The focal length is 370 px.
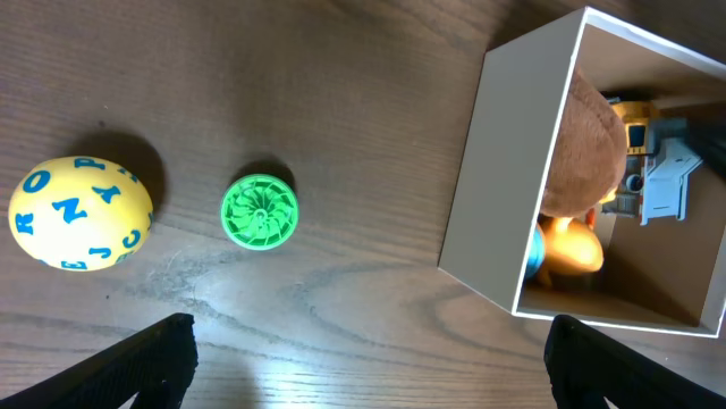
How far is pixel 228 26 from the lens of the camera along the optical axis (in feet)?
0.828

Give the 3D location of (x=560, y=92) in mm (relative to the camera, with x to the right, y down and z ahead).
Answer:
(115, -66, 215)

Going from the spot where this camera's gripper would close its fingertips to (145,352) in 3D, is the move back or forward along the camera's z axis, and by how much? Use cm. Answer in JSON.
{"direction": "back", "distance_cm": 2.0}

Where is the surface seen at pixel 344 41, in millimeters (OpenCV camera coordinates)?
(-16, -123, 275)

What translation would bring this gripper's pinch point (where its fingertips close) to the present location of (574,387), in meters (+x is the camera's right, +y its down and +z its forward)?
(0.049, 0.008, -0.012)

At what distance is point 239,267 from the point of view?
0.896 feet

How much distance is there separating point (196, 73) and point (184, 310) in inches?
6.62

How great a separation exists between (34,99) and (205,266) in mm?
148

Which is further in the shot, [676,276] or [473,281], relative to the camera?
[676,276]

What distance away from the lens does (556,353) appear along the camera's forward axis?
9.0cm

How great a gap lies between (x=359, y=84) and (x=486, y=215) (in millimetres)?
136

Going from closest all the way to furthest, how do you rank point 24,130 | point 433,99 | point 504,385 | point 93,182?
point 93,182 < point 24,130 < point 433,99 < point 504,385

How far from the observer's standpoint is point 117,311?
25.4cm

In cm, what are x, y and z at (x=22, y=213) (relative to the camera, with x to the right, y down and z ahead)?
(-17.2, 0.4, 18.2)

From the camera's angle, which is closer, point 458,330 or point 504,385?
point 458,330

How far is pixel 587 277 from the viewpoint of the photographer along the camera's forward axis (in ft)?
1.141

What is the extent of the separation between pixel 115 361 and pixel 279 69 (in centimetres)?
23.5

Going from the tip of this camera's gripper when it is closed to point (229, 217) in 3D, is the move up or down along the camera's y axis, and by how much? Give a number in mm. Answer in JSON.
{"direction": "up", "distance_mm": 26}

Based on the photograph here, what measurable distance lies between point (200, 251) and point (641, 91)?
373 mm

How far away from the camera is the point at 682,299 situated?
0.296 metres

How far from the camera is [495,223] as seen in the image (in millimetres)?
254

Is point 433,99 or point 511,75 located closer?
point 511,75

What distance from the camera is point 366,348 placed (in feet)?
1.013

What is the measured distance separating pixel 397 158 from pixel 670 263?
0.249 m

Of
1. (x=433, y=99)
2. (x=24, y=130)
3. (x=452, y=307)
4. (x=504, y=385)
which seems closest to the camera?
(x=24, y=130)

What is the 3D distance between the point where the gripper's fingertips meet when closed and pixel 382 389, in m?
0.256

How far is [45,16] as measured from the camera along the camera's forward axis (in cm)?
22.4
